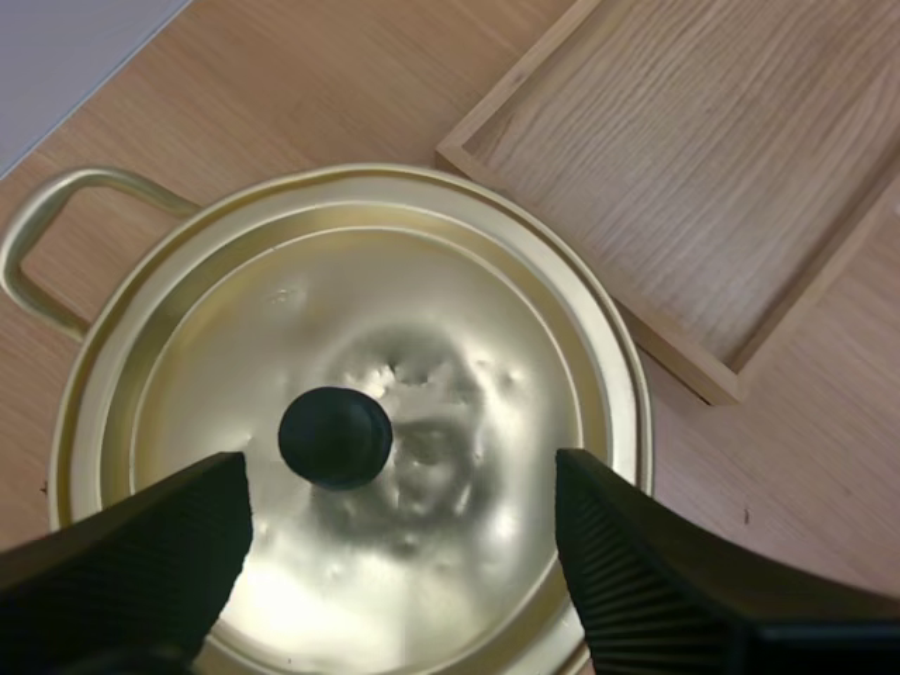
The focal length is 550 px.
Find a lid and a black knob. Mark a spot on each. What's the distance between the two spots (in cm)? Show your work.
Lid: pixel (398, 284), depth ≈ 16.4 cm
Black knob: pixel (335, 435), depth ≈ 13.1 cm
Difference across the image ≈ 4.1 cm
Depth difference = 16.4 − 13.1 = 3.3 cm
Straight-line distance = √(difference across the image² + depth difference²) = √(4.1² + 3.3²) = 5.3 cm
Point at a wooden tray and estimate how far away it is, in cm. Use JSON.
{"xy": [708, 144], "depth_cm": 24.3}
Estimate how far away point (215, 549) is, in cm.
10.3
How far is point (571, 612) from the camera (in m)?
0.144
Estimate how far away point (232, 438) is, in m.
0.158
